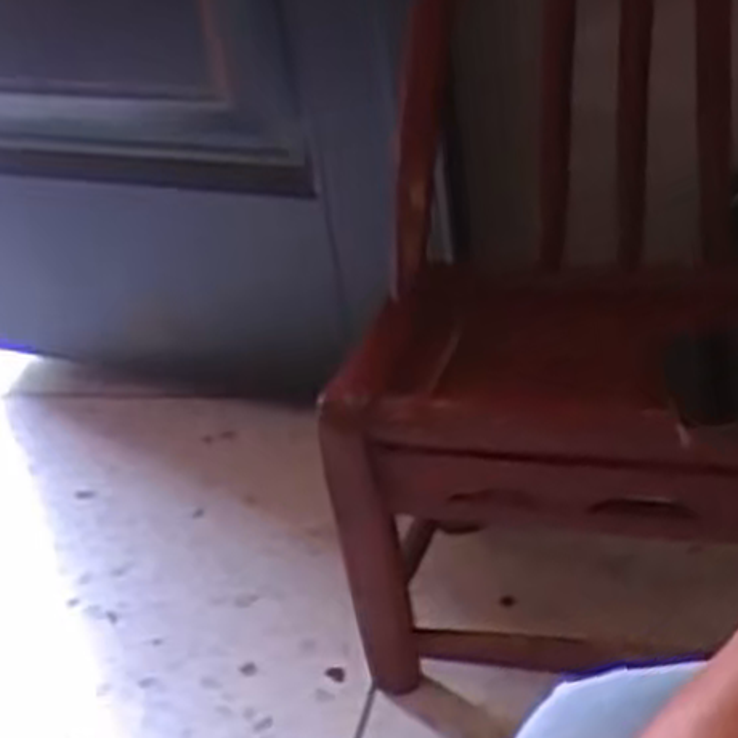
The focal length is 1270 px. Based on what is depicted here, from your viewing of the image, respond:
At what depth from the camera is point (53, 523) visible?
141.0cm

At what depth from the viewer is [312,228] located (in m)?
1.373

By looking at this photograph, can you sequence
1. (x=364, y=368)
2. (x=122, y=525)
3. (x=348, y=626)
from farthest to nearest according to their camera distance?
(x=122, y=525)
(x=348, y=626)
(x=364, y=368)

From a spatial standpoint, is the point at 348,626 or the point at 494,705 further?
the point at 348,626

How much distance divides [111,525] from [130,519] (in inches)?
0.88

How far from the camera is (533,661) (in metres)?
1.036

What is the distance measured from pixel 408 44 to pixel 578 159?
17.3 cm

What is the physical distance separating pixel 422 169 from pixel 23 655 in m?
0.627

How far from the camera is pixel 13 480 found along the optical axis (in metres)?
1.537

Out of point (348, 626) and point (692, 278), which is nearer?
point (692, 278)

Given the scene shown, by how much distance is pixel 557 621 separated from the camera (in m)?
1.170

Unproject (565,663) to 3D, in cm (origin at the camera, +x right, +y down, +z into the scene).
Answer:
(16.3, 24.4, 102.7)

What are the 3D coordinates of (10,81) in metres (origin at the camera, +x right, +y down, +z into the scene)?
(-0.418, -0.331, 1.588)

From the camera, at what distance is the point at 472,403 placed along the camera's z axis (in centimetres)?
93.8

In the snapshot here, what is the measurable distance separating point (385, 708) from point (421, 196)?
428mm

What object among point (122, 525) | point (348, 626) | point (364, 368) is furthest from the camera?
point (122, 525)

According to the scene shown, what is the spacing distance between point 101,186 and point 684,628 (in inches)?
31.85

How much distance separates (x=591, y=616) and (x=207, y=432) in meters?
0.566

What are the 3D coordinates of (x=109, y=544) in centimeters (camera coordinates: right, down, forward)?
(-27.4, 18.8, 135.7)

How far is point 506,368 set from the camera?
100.8cm

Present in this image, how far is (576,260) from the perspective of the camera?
3.685 ft

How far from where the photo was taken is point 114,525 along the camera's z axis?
1.381 metres
